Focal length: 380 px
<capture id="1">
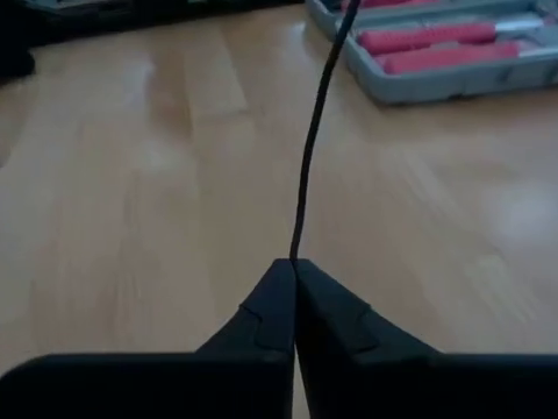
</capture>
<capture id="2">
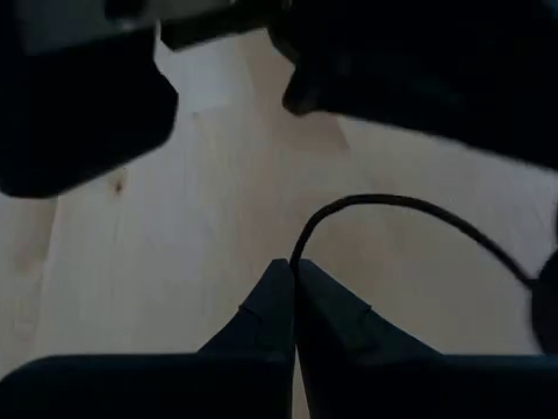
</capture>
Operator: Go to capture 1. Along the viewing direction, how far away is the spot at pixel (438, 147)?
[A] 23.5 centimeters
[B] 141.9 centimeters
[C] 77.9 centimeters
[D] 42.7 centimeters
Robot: A
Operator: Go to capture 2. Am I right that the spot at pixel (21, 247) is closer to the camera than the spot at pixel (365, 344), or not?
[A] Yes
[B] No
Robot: B
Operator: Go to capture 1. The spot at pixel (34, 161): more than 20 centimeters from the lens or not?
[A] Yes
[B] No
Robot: A
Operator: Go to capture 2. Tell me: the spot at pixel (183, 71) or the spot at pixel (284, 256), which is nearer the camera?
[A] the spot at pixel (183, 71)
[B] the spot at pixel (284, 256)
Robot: B
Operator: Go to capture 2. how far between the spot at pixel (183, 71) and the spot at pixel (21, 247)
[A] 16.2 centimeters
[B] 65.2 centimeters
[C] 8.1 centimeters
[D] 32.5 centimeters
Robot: A
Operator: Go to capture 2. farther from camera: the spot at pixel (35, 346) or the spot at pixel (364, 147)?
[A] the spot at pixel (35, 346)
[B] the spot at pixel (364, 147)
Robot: B
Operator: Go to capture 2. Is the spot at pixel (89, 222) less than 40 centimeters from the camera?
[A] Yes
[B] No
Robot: A
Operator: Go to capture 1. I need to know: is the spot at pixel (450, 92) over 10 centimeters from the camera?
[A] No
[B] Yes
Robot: B
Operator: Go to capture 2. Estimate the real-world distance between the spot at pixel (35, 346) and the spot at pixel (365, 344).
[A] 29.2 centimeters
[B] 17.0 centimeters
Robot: B
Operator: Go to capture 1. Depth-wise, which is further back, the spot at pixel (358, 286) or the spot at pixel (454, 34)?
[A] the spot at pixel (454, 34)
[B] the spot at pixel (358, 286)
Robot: A
